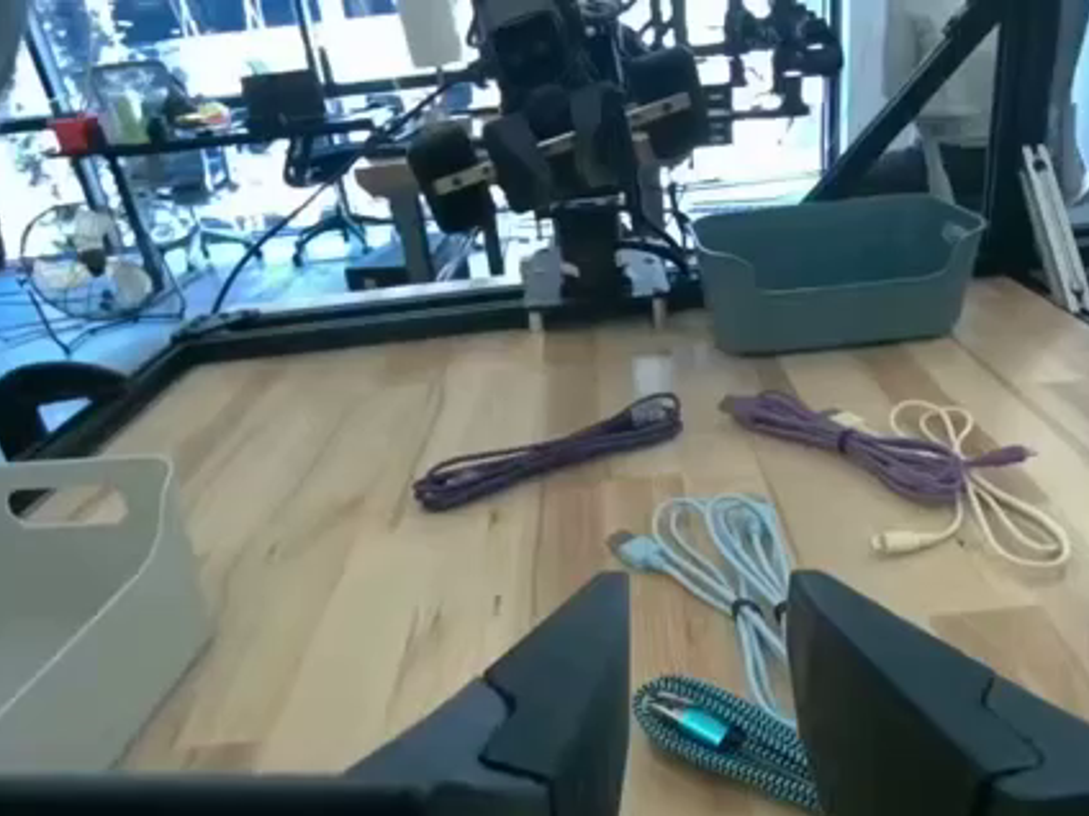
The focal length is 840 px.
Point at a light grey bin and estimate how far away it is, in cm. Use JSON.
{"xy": [869, 293], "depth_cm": 59.2}
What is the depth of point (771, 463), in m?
0.473
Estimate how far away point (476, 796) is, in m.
0.041
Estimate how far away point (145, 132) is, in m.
3.863
